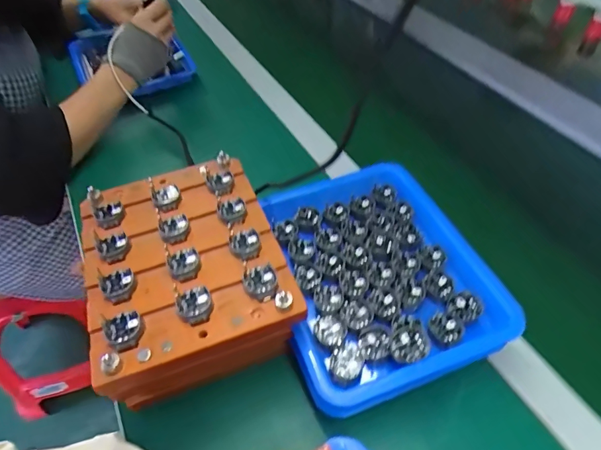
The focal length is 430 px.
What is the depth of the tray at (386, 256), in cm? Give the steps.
Endpoints: (340, 176), (428, 382)
True size ~ 20.1 cm
Size in pixels = sqrt((428 - 340)**2 + (382 - 176)**2) = 224 px
Distance from the camera = focal length * true size / size in pixels = 430 * 20.1 / 224 = 38.6 cm
